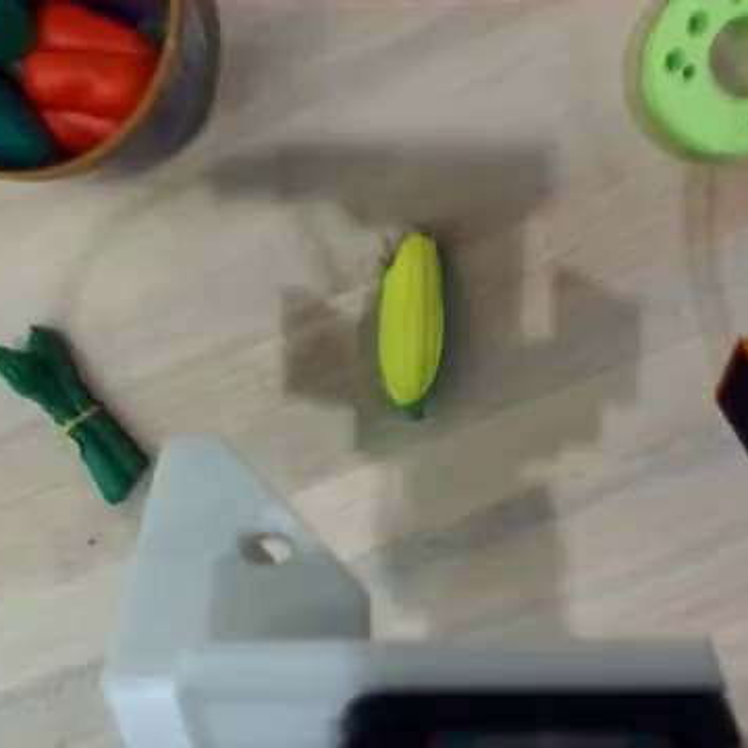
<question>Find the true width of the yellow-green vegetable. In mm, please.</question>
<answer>34 mm</answer>
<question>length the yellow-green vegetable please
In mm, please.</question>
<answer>93 mm</answer>
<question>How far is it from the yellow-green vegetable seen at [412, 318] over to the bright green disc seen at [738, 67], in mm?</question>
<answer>225 mm</answer>
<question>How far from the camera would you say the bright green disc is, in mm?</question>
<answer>404 mm</answer>
